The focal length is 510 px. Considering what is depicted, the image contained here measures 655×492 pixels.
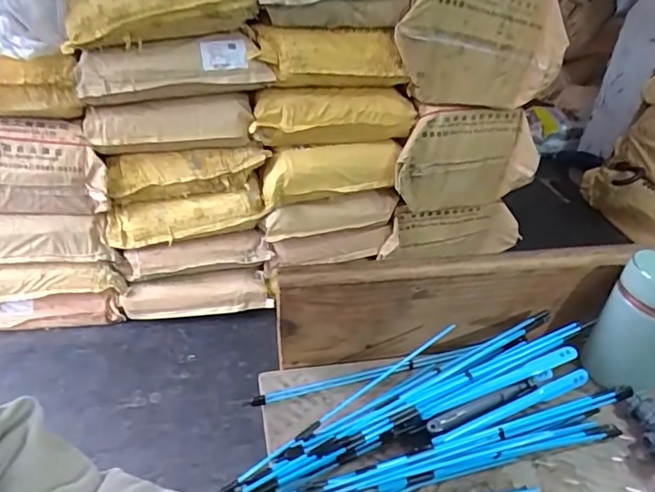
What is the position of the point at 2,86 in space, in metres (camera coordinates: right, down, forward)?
(-0.696, -0.342, 1.104)

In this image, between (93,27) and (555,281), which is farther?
(93,27)

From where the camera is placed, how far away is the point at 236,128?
1.272 meters

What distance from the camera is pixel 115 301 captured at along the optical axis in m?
1.447

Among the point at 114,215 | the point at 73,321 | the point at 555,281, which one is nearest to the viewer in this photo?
the point at 555,281

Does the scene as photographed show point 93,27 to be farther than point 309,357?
Yes

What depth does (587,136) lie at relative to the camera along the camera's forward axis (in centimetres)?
221.5

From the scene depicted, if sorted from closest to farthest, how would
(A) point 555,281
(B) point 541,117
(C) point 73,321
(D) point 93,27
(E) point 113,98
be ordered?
(A) point 555,281
(D) point 93,27
(E) point 113,98
(C) point 73,321
(B) point 541,117

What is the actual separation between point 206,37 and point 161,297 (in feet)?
2.340

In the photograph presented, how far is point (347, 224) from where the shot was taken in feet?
4.735

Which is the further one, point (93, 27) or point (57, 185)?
point (57, 185)

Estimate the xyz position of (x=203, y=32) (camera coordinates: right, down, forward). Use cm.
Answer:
(-30.0, -51.4, 123.5)

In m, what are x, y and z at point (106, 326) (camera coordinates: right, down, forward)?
(-0.630, 0.228, 1.468)

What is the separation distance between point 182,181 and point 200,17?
1.301 ft

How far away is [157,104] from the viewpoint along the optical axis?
1.199 m

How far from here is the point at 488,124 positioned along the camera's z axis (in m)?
1.400

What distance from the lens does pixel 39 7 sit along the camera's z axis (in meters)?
1.023

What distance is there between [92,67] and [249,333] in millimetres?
798

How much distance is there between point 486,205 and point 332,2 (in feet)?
2.441

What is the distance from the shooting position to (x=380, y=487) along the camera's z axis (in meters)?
0.341

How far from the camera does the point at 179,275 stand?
1.445m

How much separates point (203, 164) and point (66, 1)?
0.465m

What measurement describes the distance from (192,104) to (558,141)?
179.7cm
